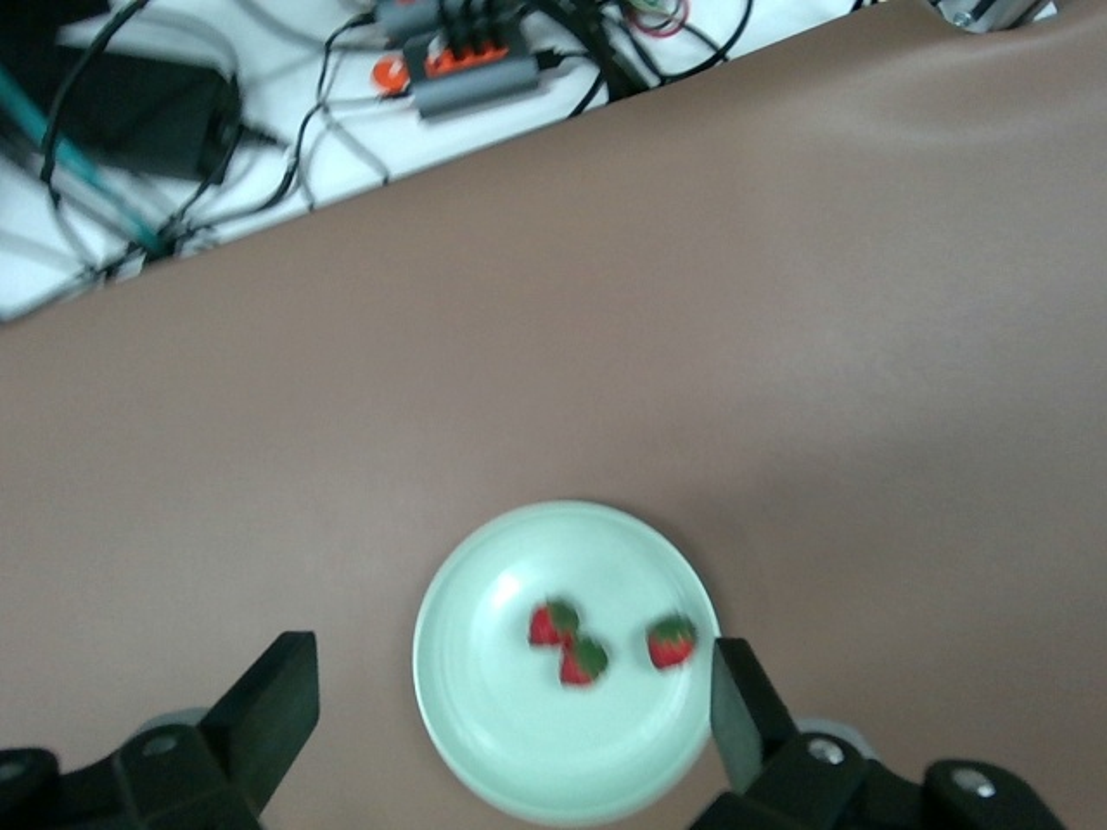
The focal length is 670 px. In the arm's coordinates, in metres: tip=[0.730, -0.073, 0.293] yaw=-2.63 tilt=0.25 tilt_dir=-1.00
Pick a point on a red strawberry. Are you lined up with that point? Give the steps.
Red strawberry: pixel (670, 638)
Where the gripper would land: (552, 581)
Gap right in the image ≈ 0.075 m
Gap up in the image ≈ -0.035 m
Image right, in the arm's axes = (cos(yaw), sin(yaw)) = (cos(-2.63), sin(-2.63)) = (-0.872, -0.490)
Image up, in the arm's axes = (-sin(yaw), cos(yaw)) = (0.490, -0.872)
Move = gap right · image right + gap up · image up = 0.075 · (-0.872, -0.490) + (-0.035) · (0.490, -0.872) = (-0.083, -0.006) m
Target = tip + move = (0.730, -0.073) + (-0.083, -0.006) = (0.647, -0.079) m
Length of the move = √((-0.083)² + (-0.006)²) = 0.083 m
Lined up (within 0.02 m)? 0.083 ≥ 0.02, so no
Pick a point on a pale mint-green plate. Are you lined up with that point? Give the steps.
Pale mint-green plate: pixel (550, 753)
Where the gripper would land: (552, 581)
Gap right in the image ≈ -0.003 m
Gap up in the image ≈ -0.111 m
Image right, in the arm's axes = (cos(yaw), sin(yaw)) = (cos(-2.63), sin(-2.63)) = (-0.872, -0.490)
Image up, in the arm's axes = (-sin(yaw), cos(yaw)) = (0.490, -0.872)
Move = gap right · image right + gap up · image up = -0.003 · (-0.872, -0.490) + (-0.111) · (0.490, -0.872) = (-0.052, 0.098) m
Target = tip + move = (0.730, -0.073) + (-0.052, 0.098) = (0.678, 0.025) m
Length of the move = √((-0.052)² + 0.098²) = 0.111 m
Lined up (within 0.02 m)? 0.111 ≥ 0.02, so no
